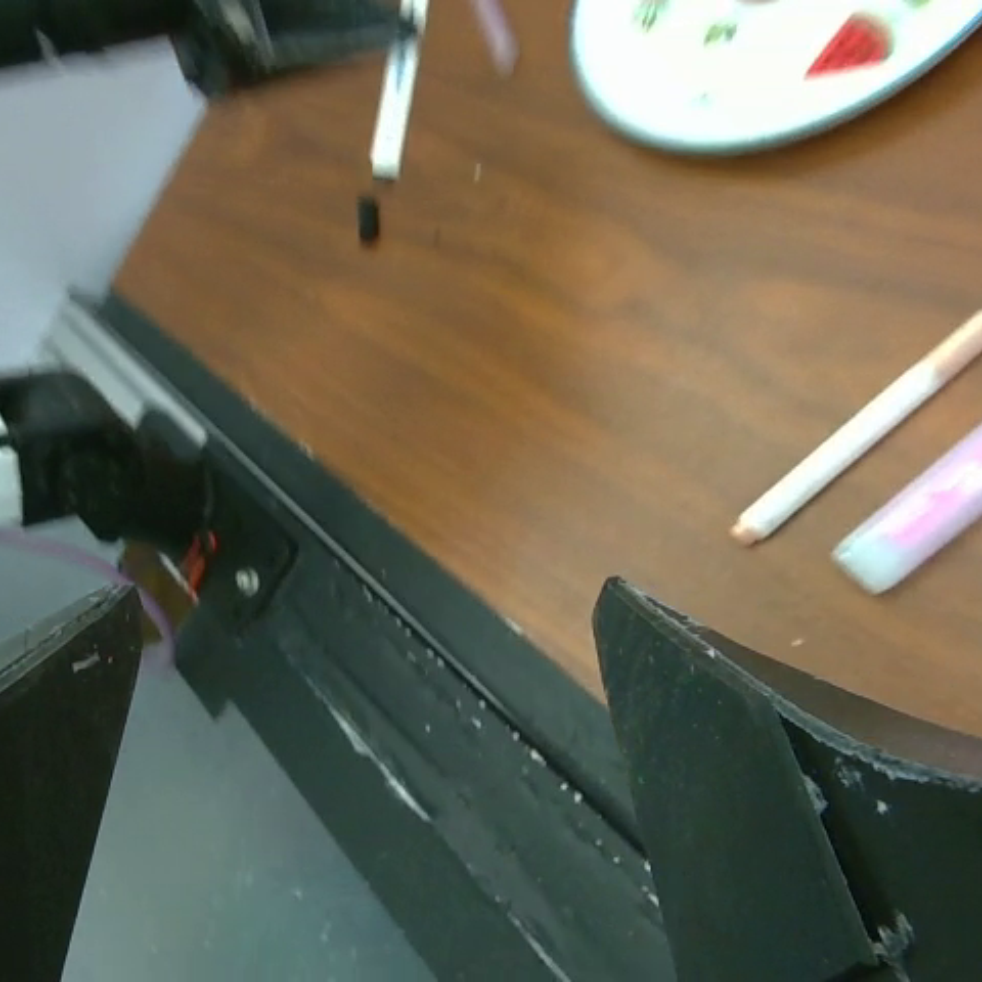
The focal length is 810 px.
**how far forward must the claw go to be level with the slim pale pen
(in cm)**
around 15.5 cm

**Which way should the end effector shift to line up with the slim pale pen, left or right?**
right

